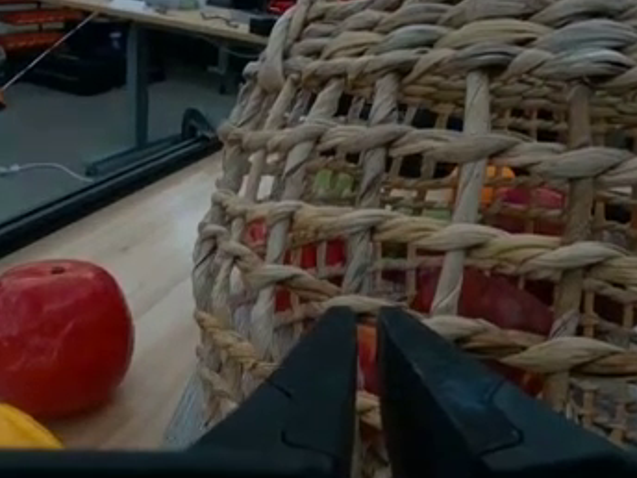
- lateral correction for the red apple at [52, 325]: Left: 13.7 cm.
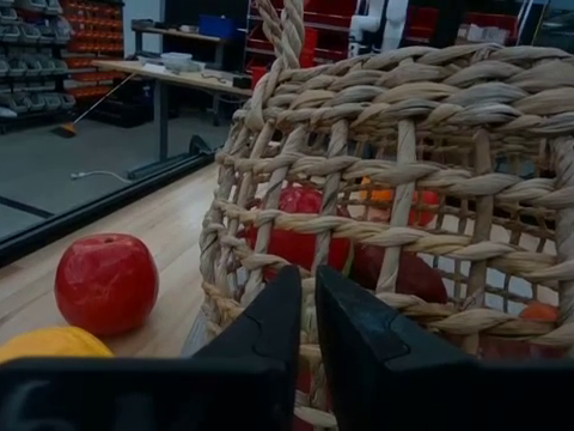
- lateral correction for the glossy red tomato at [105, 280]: Left: 14.3 cm.
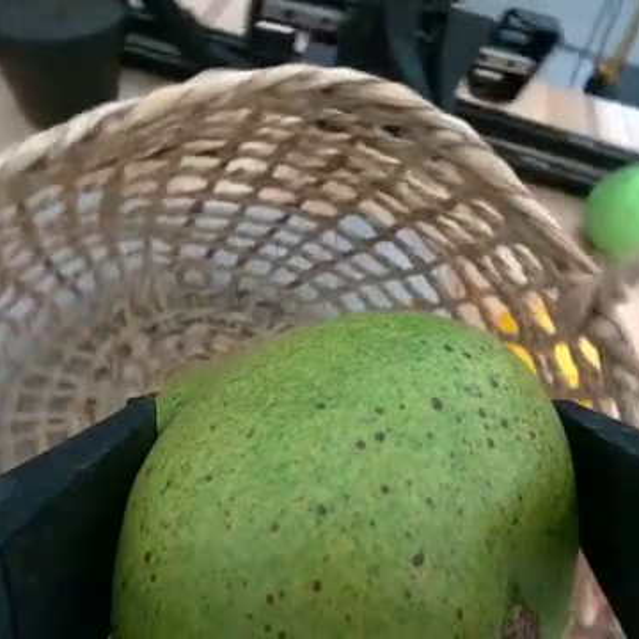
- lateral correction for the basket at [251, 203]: Left: 4.4 cm.
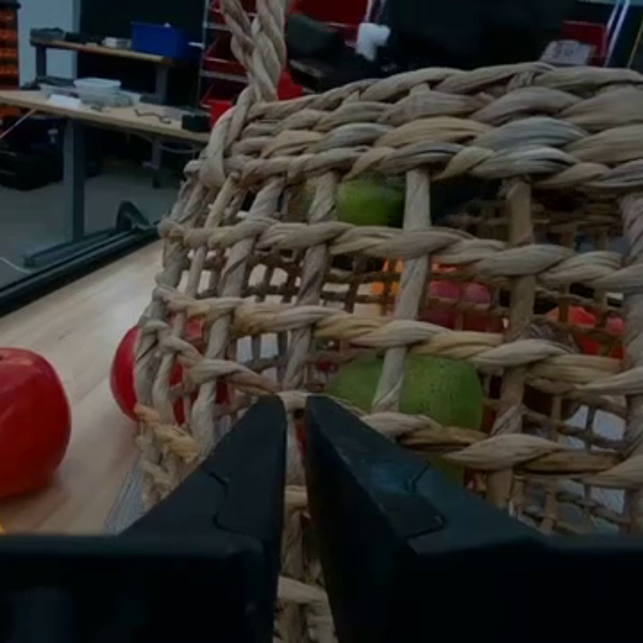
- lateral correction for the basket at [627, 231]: Right: 5.9 cm.
